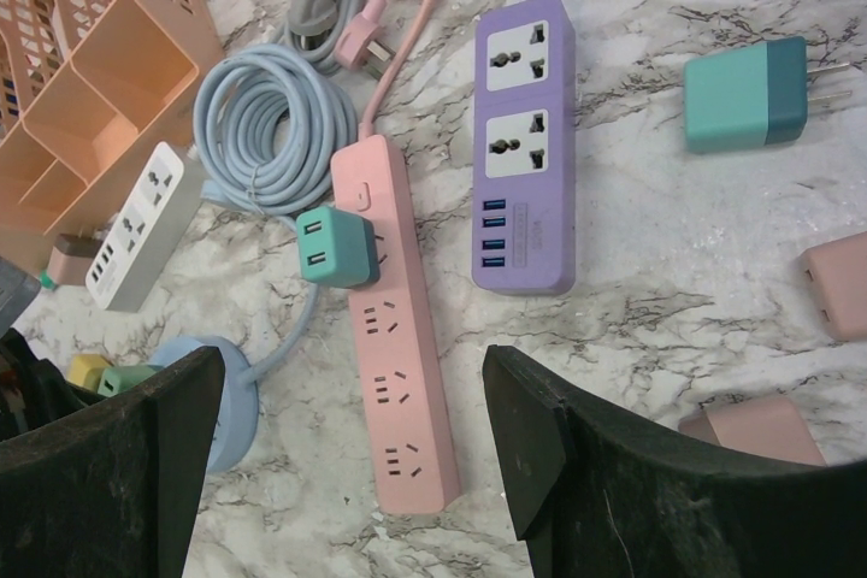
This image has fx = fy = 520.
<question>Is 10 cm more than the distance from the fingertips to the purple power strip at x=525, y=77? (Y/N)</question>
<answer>N</answer>
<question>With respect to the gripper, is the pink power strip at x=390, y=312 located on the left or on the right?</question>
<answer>right</answer>
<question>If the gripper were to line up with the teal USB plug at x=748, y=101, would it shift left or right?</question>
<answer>right</answer>
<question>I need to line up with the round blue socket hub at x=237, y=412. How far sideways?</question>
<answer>9.4 cm to the left</answer>
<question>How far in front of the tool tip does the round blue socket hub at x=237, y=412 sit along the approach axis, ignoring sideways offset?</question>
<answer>roughly 9.4 cm</answer>
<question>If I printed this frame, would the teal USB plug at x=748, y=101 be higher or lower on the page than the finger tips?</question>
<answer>higher</answer>
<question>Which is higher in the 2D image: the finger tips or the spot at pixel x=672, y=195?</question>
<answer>the spot at pixel x=672, y=195</answer>
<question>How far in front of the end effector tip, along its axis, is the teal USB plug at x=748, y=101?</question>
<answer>roughly 12.8 cm</answer>
